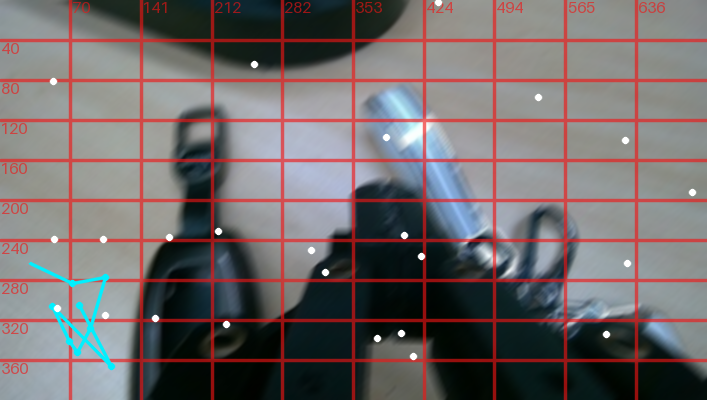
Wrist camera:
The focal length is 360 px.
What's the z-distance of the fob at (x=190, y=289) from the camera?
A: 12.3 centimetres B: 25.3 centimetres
A
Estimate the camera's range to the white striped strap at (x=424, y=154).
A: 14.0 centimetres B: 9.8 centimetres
A
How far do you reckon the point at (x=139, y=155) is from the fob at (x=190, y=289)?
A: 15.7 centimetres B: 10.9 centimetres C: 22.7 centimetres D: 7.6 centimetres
D
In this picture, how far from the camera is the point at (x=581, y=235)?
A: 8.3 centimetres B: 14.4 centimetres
B
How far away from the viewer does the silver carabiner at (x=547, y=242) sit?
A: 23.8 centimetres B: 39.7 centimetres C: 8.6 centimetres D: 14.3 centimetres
D
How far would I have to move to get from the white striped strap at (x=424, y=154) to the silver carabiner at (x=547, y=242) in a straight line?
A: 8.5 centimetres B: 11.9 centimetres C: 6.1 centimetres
C
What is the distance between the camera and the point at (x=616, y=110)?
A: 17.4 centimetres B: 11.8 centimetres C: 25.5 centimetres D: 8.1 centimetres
A
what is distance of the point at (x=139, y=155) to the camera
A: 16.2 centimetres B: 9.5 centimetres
A
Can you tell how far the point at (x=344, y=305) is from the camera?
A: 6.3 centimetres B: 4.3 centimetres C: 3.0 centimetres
A
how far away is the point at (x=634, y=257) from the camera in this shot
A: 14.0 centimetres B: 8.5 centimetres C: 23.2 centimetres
A
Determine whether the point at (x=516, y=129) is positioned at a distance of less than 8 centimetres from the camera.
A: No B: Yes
A
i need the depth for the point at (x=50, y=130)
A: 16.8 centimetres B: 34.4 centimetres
A
